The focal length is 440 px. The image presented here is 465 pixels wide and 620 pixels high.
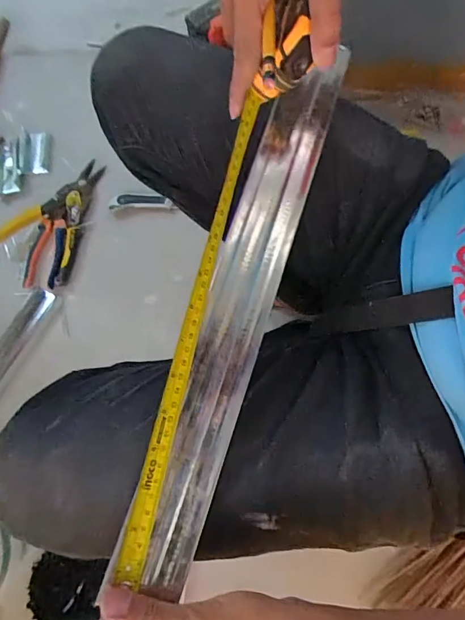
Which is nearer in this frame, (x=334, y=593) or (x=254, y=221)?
(x=254, y=221)

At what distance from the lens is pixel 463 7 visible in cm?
63.2

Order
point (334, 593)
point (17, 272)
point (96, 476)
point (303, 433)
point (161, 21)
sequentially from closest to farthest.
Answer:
point (96, 476) → point (303, 433) → point (334, 593) → point (17, 272) → point (161, 21)

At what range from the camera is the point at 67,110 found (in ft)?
2.782

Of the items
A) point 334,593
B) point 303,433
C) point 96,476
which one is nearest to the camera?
point 96,476

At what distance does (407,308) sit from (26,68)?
86.0 centimetres

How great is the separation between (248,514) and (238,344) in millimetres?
124

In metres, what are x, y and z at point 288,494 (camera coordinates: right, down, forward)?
(0.042, 0.138, 0.327)

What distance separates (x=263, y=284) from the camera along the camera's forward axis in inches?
13.57

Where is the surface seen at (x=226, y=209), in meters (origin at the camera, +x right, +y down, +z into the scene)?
(-0.005, -0.079, 0.342)

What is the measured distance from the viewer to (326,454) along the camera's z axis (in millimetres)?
336

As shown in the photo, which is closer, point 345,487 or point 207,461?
point 207,461

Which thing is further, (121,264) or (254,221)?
(121,264)

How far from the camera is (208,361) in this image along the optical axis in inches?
12.75

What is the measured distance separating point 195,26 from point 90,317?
58.4 cm

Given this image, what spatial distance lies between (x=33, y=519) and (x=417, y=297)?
320 millimetres

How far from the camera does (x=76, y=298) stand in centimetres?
73.7

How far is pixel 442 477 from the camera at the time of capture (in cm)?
34.7

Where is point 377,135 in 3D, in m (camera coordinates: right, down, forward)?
(0.142, -0.171, 0.427)

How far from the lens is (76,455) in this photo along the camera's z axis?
0.305 metres

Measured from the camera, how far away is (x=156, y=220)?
2.466ft

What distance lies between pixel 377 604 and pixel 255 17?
2.268ft

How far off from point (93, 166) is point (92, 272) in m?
0.194
